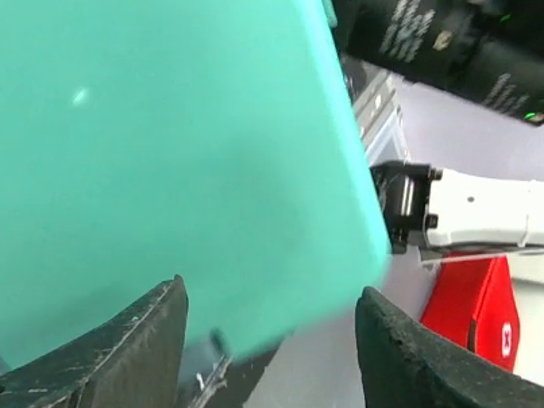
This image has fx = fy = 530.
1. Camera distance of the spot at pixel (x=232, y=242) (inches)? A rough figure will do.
About 7 inches.
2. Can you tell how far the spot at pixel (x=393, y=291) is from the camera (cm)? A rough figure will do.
Roughly 78 centimeters.
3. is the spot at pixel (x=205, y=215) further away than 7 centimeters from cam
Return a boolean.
true
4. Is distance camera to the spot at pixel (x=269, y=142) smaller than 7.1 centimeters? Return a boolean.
false
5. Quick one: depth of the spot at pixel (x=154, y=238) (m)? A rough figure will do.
Maybe 0.18 meters.
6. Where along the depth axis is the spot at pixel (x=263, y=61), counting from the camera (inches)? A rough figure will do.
7 inches.
